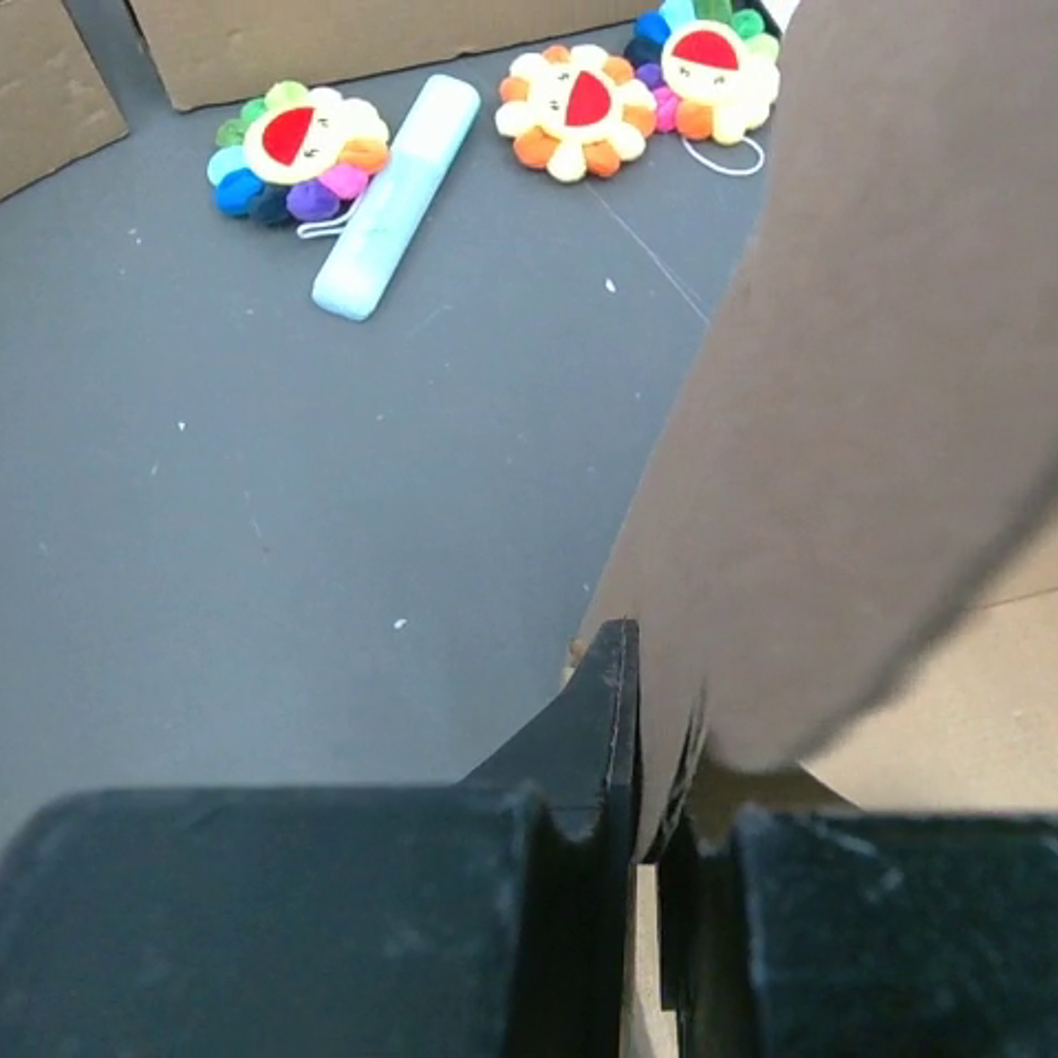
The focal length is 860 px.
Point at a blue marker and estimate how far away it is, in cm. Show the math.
Location: (369, 252)
Edges: (371, 183), (424, 211)
Size in pixels = √((424 - 371)² + (211 - 183)²) = 60 px
Real size ≈ 2.2 cm
Distance = focal length × real size / size in pixels = 860 × 2.2 / 60 = 31.5 cm
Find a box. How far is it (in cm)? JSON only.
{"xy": [20, 104], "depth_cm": 30.5}
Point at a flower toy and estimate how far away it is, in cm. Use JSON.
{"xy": [305, 148], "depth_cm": 32.9}
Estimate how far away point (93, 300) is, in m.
0.31
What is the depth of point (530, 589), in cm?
29.5
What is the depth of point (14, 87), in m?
0.30
